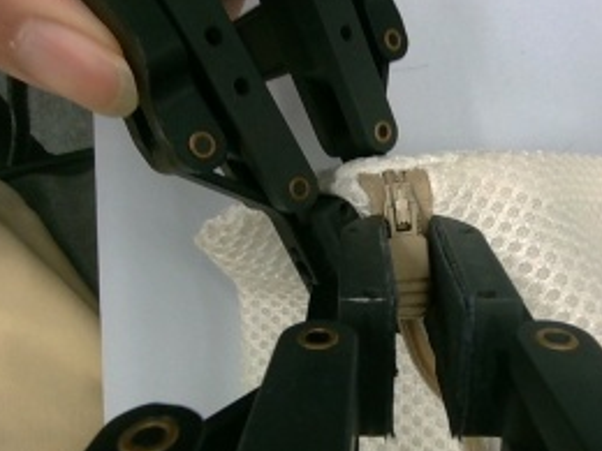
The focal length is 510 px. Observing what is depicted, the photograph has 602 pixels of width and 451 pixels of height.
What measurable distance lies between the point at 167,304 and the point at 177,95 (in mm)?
92

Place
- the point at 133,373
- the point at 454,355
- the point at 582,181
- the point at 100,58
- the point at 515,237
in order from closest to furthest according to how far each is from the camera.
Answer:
the point at 454,355
the point at 100,58
the point at 515,237
the point at 582,181
the point at 133,373

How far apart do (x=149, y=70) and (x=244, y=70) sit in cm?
1.7

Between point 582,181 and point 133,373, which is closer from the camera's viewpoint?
point 582,181

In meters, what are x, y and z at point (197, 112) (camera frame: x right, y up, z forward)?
(-0.019, 0.022, 0.100)

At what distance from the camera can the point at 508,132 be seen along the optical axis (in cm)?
16.8

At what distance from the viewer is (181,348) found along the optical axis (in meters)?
0.169

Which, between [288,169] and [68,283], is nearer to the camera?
[288,169]

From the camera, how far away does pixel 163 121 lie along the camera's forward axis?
0.098 metres

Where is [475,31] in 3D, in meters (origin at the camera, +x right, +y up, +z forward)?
(0.065, 0.073, 0.181)

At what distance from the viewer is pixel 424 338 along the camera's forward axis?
91 millimetres

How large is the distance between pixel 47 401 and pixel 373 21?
7.61 inches

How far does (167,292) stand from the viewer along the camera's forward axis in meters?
0.174

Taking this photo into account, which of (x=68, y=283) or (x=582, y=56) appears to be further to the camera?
(x=68, y=283)

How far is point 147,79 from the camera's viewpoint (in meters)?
0.095

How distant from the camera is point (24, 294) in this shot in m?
0.224

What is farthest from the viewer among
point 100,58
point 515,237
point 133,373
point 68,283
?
point 68,283

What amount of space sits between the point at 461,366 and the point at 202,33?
74mm

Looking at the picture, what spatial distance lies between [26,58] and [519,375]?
9.6 centimetres

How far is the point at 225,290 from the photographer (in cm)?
16.9

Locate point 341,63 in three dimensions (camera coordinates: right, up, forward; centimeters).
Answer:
(0.9, 3.6, 11.2)

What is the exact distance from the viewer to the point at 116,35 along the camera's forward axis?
0.315 ft

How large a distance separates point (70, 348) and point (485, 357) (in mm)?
201
